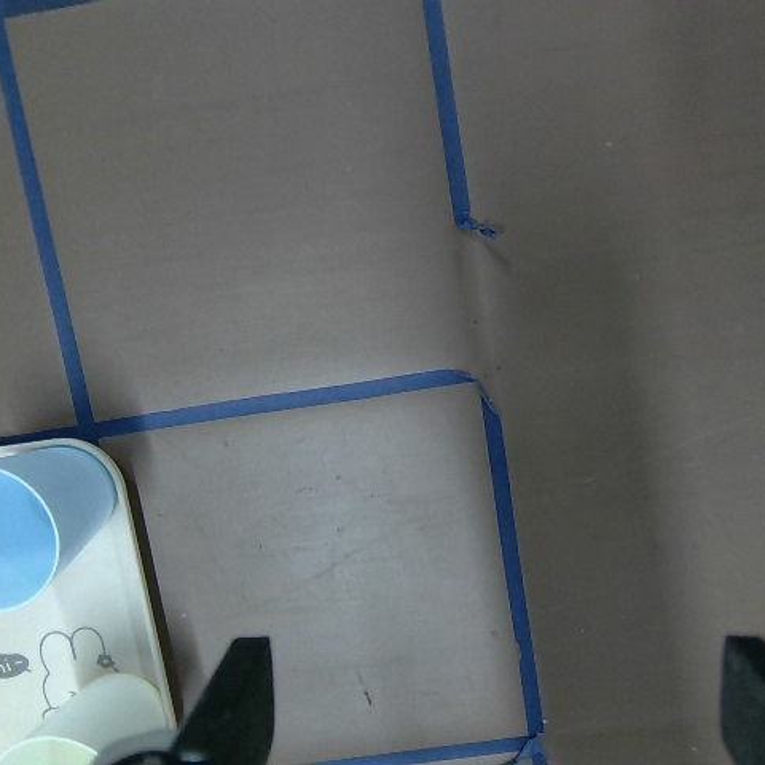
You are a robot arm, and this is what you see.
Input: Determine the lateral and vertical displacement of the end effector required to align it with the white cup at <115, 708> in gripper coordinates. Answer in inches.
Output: 8.1 inches left / 6.3 inches down.
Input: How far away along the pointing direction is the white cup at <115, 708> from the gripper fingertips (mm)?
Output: 249 millimetres.
